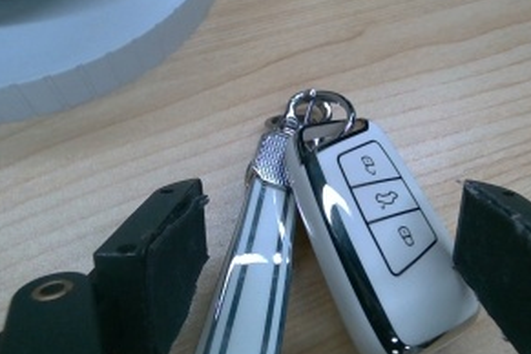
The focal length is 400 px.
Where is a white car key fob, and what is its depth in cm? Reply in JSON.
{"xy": [406, 298], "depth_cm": 9.3}
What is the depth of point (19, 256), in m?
0.111
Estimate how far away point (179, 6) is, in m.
0.144
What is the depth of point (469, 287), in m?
0.086
